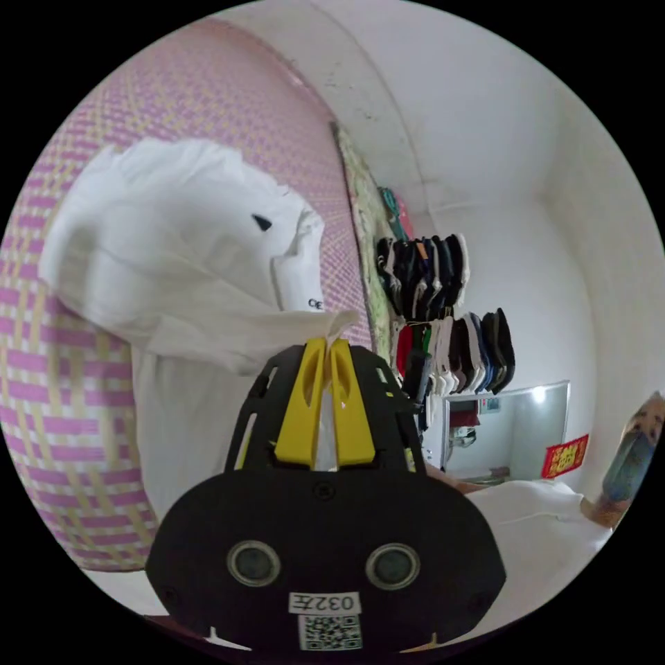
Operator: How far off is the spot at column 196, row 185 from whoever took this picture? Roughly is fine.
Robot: about 0.22 m
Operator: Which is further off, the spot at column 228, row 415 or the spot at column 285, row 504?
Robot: the spot at column 228, row 415
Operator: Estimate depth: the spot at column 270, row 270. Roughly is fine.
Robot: about 0.38 m
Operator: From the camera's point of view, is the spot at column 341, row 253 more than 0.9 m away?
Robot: no
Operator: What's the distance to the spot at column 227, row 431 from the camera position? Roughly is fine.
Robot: about 0.23 m
